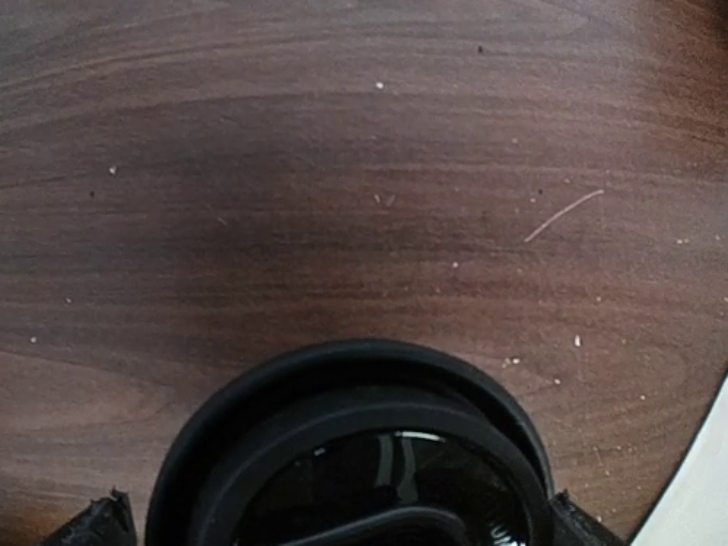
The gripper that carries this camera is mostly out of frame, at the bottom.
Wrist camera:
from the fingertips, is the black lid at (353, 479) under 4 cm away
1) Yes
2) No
1) Yes
